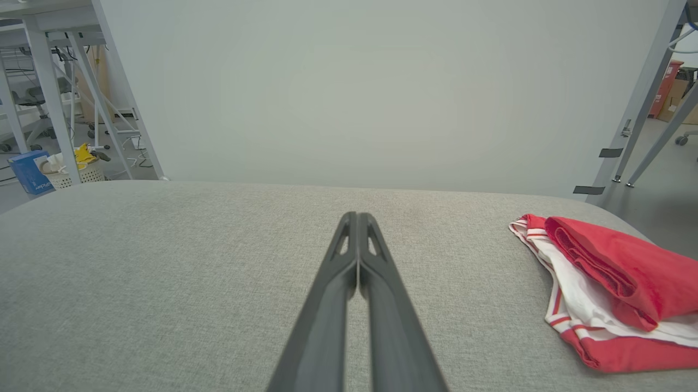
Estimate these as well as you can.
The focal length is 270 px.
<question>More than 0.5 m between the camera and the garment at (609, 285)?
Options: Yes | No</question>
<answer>No</answer>
